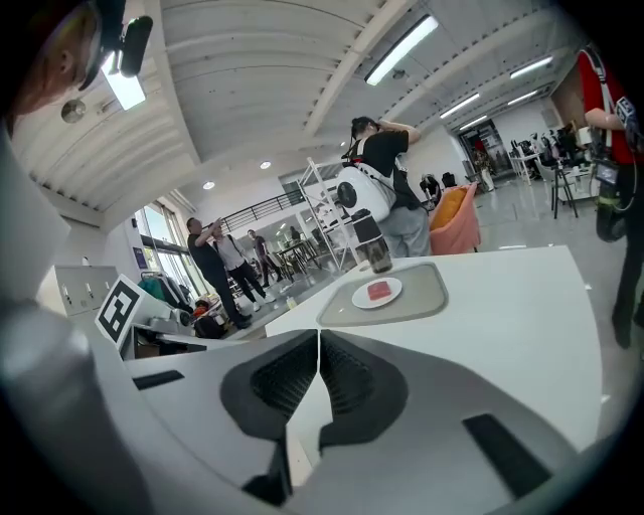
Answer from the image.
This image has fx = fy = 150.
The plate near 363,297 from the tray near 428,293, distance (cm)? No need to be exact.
19 centimetres.
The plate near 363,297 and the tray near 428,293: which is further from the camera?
The plate.
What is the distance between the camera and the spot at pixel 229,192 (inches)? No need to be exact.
169 inches.
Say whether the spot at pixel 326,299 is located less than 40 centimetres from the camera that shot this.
Nope.
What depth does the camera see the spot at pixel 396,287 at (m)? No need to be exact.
0.42 metres.
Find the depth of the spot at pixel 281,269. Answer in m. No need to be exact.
3.52 metres.
